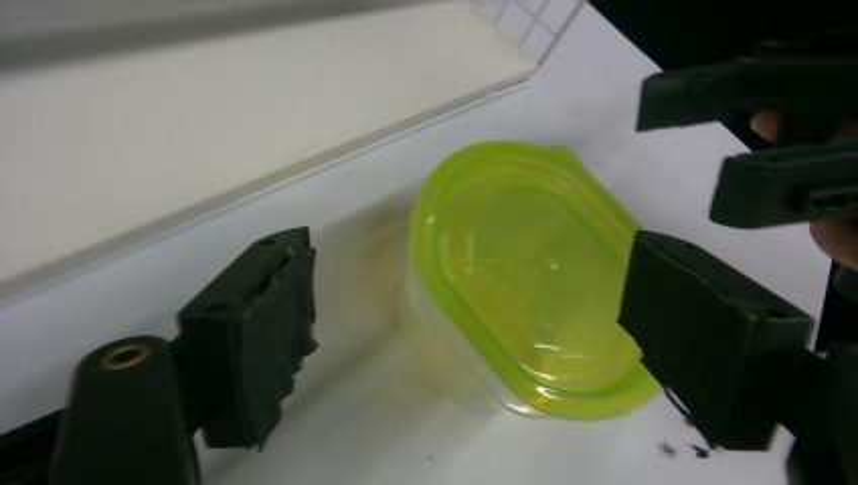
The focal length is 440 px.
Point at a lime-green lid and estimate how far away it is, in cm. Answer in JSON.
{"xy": [523, 231], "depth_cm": 15.9}
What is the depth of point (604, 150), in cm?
31.9
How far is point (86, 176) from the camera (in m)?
0.152
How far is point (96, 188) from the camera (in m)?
0.151
